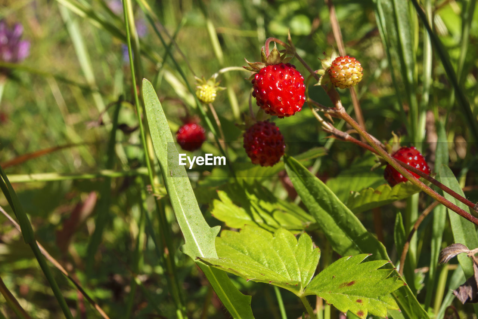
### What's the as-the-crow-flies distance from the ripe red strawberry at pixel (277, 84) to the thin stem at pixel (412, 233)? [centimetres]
4.9 cm

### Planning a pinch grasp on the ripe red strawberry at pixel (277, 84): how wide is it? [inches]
0.5 in

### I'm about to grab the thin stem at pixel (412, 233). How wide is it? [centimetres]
0.1 cm

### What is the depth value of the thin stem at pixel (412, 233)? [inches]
5.3 in

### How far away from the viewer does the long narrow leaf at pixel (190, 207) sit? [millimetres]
121 mm

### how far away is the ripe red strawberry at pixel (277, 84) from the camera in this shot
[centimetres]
12.4 cm

